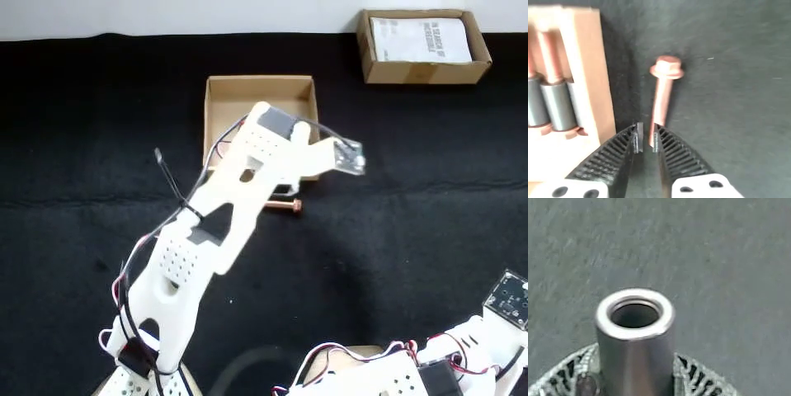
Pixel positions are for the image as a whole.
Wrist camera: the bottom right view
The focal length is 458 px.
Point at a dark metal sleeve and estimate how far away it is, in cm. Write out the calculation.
Pixel: (636, 363)
Opposite edges: (599, 363), (673, 363)
Apparent size = 673 - 599 = 74 px
True size ~ 1.8 cm
Depth = focal length * true size / apparent size = 458 * 1.8 / 74 = 11.1 cm
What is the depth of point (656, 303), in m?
0.12
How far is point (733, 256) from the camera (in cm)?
25.3
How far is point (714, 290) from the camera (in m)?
0.24
